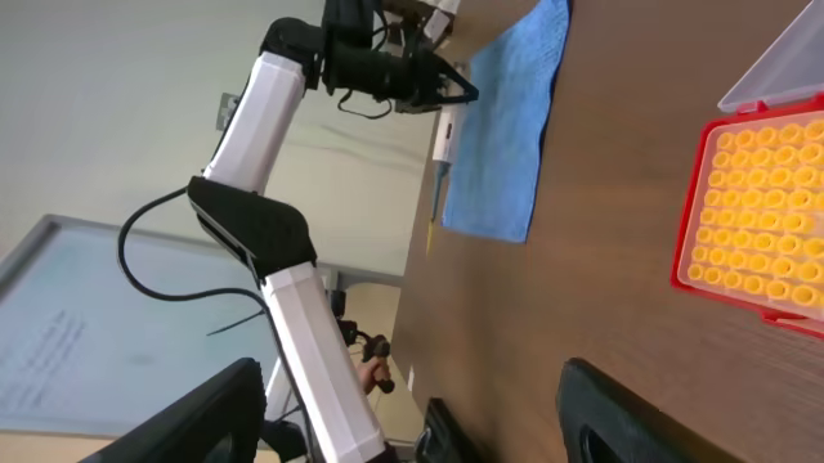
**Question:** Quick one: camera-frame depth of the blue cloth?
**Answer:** 581 mm, roughly.

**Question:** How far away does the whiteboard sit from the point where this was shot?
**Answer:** 1070 mm, roughly.

